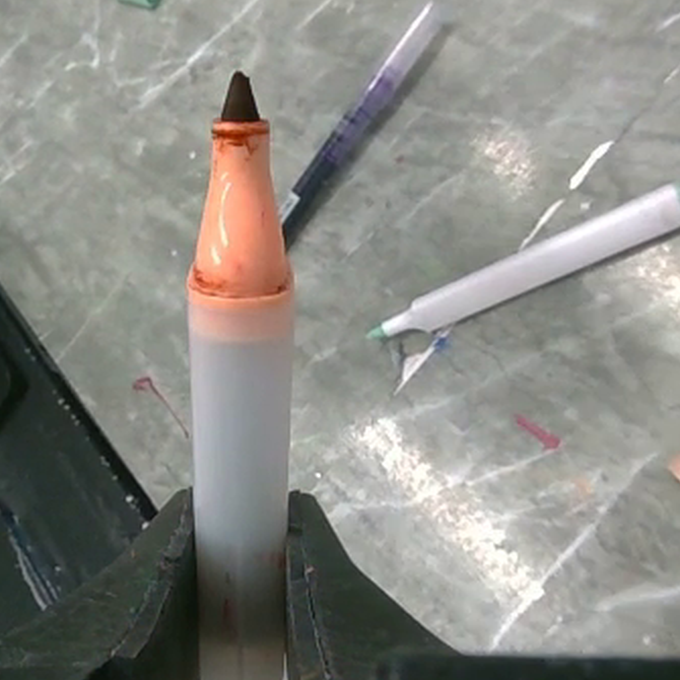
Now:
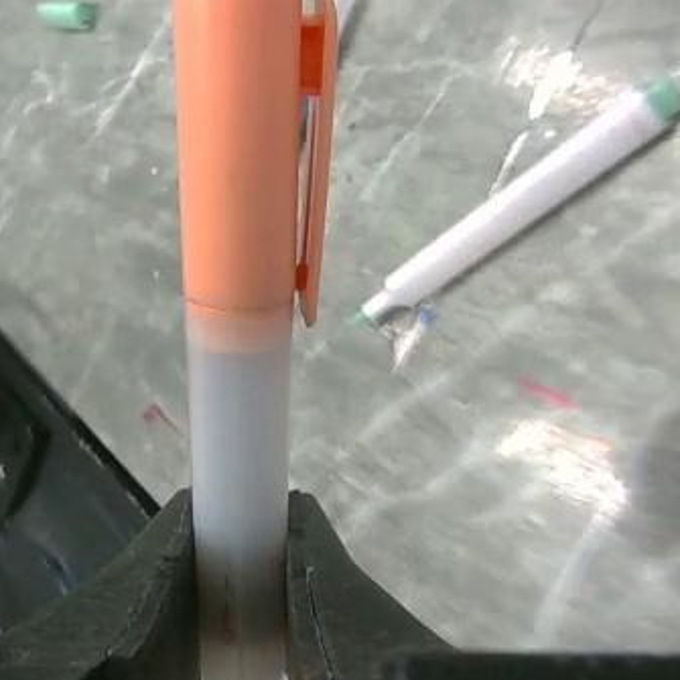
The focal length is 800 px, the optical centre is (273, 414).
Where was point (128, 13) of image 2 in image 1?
[196, 3]
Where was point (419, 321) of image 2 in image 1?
[431, 347]
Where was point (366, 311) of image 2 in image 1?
[384, 329]
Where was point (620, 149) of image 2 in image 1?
[646, 233]
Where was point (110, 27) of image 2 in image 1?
[174, 11]
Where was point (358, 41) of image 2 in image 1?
[421, 84]
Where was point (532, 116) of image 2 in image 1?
[571, 188]
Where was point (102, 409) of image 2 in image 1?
[89, 370]
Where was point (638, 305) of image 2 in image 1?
[634, 370]
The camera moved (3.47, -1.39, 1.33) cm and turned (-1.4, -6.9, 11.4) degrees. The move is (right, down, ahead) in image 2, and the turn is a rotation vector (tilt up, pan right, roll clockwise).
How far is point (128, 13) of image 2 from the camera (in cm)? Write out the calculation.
Match in image 1: (196, 3)
Lens distortion: small
Corrected for the turn = (196, 3) rotated by (1.4, 6.9, -11.4) degrees = (210, -4)
Shift in x = 210 - 128 = 82 px
Pixels from centre = 210 - 273 = -63 px
Depth = (focal length × move right - pixels from centre × move ahead) / shift = (800 × 3.47 - (-63) × 1.33) / 82 = (2776 - (-83.79)) / 82 = 2859.79 / 82 = 34.9 cm
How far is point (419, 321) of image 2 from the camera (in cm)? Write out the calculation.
Match in image 1: (431, 347)
Lens distortion: small
Corrected for the turn = (431, 347) rotated by (1.4, 6.9, -11.4) degrees = (515, 284)
Shift in x = 515 - 419 = 96 px
Pixels from centre = 515 - 273 = 242 px
Depth = (focal length × move right - pixels from centre × move ahead) / shift = (800 × 3.47 - 242 × 1.33) / 96 = (2776 - 321.86) / 96 = 2454.14 / 96 = 25.6 cm
